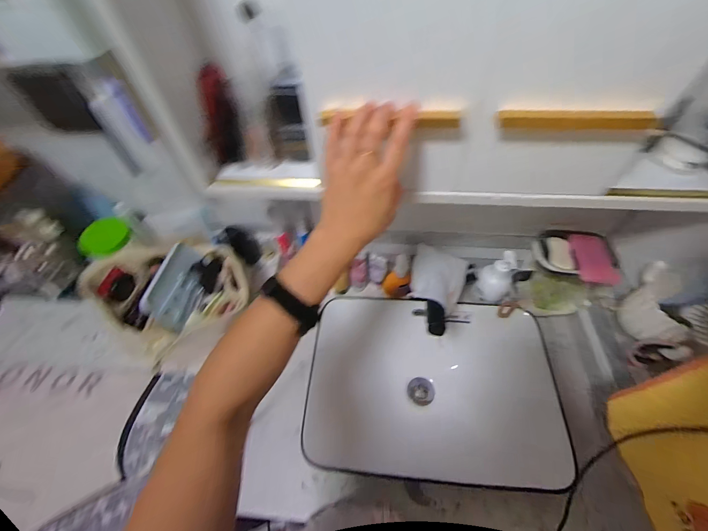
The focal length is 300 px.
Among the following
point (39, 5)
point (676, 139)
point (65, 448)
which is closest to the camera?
point (39, 5)

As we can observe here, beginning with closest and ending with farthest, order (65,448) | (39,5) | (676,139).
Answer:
(39,5) < (676,139) < (65,448)

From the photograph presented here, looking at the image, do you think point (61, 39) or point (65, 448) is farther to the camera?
point (65, 448)

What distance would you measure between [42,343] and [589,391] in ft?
3.23

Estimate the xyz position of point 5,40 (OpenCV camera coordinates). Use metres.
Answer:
(-0.322, -0.208, 0.279)

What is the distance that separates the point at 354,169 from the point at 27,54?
13.01 inches

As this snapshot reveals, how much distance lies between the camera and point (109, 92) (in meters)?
0.35

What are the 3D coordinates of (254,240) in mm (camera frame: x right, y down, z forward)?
(-212, -54, 644)

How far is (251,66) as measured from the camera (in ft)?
1.12

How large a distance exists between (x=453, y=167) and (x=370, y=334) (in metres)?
0.39

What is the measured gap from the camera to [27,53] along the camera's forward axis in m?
0.29

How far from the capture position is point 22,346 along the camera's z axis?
0.52 meters

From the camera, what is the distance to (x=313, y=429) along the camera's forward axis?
52.1cm

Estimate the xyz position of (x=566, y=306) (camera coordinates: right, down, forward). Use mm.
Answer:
(421, 82, 599)

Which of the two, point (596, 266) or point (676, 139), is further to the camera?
point (596, 266)

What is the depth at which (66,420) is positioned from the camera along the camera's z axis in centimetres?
48.9

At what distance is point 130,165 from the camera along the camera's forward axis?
42.7 cm

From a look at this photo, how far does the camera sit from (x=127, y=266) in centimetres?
55.7

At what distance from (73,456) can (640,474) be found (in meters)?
0.86

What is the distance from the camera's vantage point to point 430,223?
0.61 meters

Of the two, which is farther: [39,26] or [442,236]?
[442,236]

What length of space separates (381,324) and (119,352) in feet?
1.62

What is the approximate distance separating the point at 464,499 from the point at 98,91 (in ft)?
2.49
